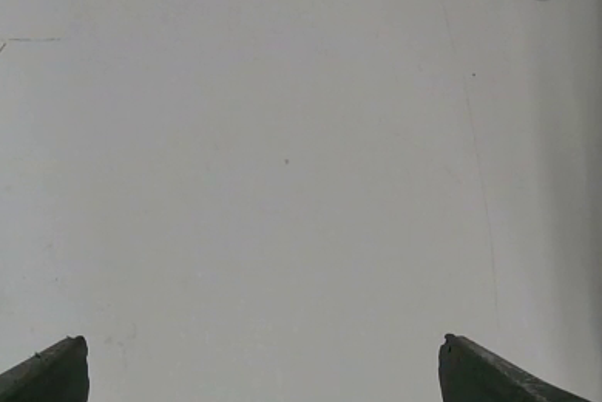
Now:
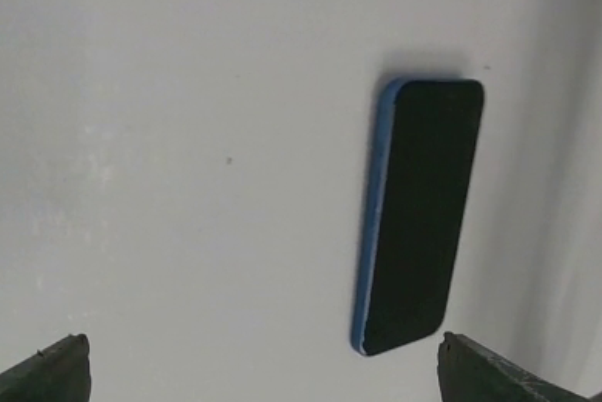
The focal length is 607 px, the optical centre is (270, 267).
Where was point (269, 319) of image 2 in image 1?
[342, 276]
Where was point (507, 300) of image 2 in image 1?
[564, 260]
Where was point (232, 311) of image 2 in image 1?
[312, 270]
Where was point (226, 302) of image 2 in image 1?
[305, 262]
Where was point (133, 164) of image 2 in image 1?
[223, 169]
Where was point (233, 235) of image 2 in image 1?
[300, 213]
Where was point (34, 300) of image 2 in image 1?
[174, 262]
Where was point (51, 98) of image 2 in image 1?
[168, 133]
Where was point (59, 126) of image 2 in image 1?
[174, 149]
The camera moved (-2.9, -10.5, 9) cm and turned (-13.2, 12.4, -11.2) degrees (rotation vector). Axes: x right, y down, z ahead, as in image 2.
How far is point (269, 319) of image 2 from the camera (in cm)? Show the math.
Same point in image 1: (342, 276)
Lens distortion: small
Corrected for the turn = (342, 276) rotated by (13.2, -12.4, 11.2) degrees = (221, 136)
Parallax in y = 136 - 319 = -183 px
Pixels from centre = 136 - 267 = -131 px
Depth = (focal length * move down - pixels from centre * move ahead) / parallax = (607 * (-10.5) - (-131) * 9) / (-183) = (-6373.5 - (-1179)) / (-183) = -5194.5 / (-183) = 28.4 cm
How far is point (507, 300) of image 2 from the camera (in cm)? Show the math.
Same point in image 1: (564, 260)
Lens distortion: small
Corrected for the turn = (564, 260) rotated by (13.2, -12.4, 11.2) degrees = (429, 166)
Parallax in y = 166 - 300 = -134 px
Pixels from centre = 166 - 267 = -101 px
Depth = (focal length * move down - pixels from centre * move ahead) / parallax = (607 * (-10.5) - (-101) * 9) / (-134) = (-6373.5 - (-909)) / (-134) = -5464.5 / (-134) = 40.8 cm
